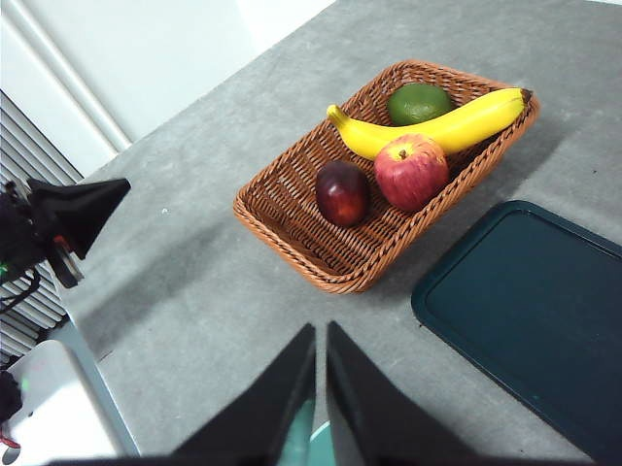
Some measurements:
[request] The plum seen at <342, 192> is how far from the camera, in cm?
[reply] 42.5 centimetres
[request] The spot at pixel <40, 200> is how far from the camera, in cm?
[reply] 38.6 centimetres
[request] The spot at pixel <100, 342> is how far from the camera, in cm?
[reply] 48.0 centimetres
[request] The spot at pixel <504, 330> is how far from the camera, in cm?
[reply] 36.2 centimetres
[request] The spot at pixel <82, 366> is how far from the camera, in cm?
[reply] 47.4 centimetres
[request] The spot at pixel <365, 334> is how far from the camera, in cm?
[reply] 39.8 centimetres
